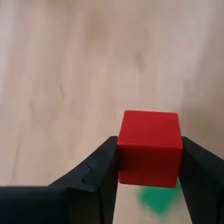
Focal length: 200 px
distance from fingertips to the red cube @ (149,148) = 2 cm
